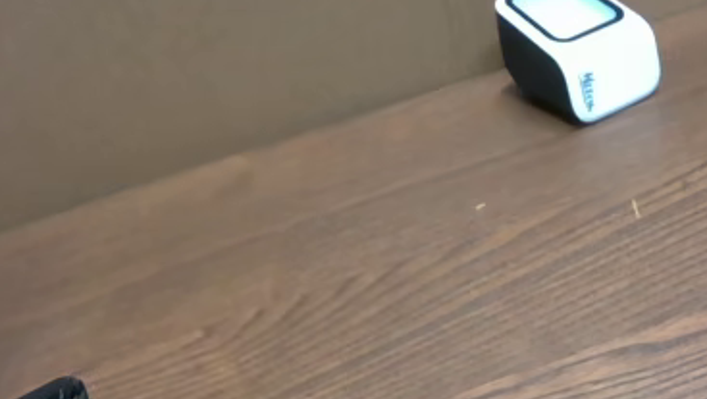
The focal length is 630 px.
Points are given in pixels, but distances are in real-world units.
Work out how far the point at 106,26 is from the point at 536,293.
45.2 centimetres
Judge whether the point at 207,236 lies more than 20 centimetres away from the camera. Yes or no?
yes
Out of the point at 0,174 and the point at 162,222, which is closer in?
the point at 162,222
